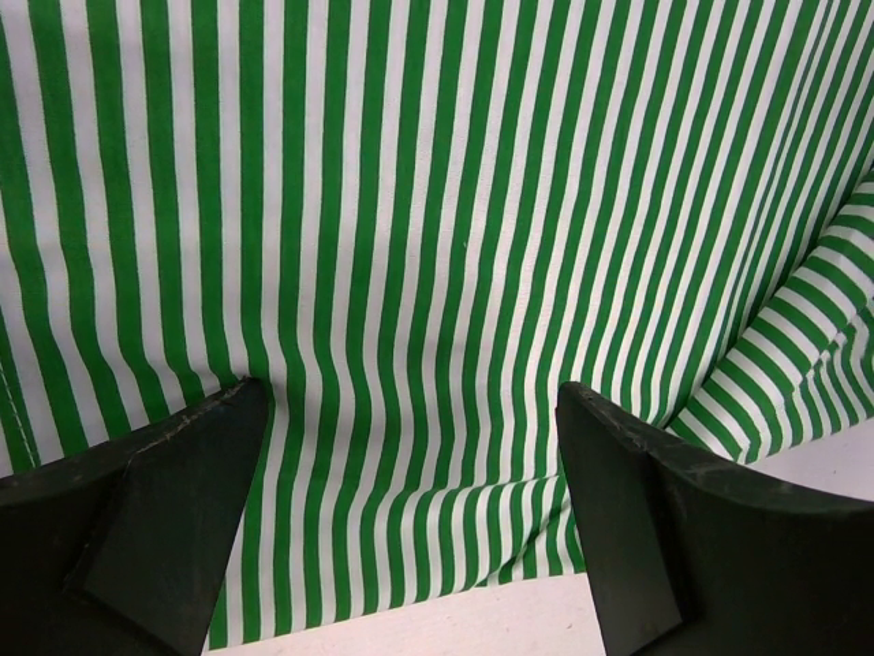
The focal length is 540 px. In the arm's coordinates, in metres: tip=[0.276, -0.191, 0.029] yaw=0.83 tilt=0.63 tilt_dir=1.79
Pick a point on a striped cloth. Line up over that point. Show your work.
Striped cloth: pixel (419, 212)
Where the gripper would land: (389, 370)
Error right in the image ≈ 0.010 m
Error up in the image ≈ 0.047 m
Image right, in the arm's axes = (cos(yaw), sin(yaw)) = (cos(0.83), sin(0.83)) = (0.675, 0.738)
Image up, in the arm's axes = (-sin(yaw), cos(yaw)) = (-0.738, 0.675)
Move = error right · image right + error up · image up = 0.010 · (0.675, 0.738) + 0.047 · (-0.738, 0.675) = (-0.028, 0.039) m
New position = tip + move = (0.276, -0.191) + (-0.028, 0.039) = (0.248, -0.152) m
Distance to move = √((-0.028)² + 0.039²) = 0.048 m
Lined up before the move (within 0.02 m)? 0.048 ≥ 0.02, so no
